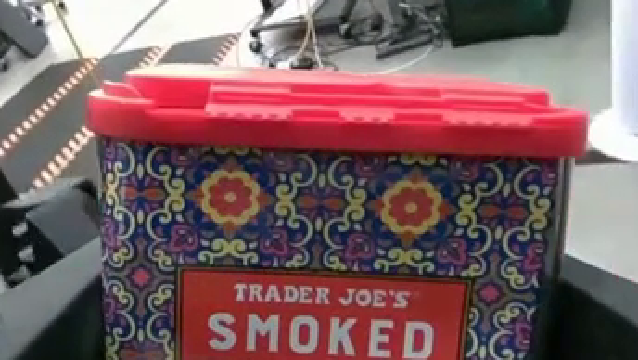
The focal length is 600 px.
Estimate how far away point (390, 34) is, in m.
2.92
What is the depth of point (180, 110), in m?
0.08
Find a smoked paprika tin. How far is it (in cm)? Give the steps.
Location: (336, 277)
Edge pixels: (102, 273), (557, 273)
Span in pixels = 557 - 102 = 455 px
Actual span ≈ 6.0 cm
Depth = focal length · actual span / span in pixels = 600 · 6.0 / 455 = 7.9 cm
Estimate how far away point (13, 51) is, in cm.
456.0
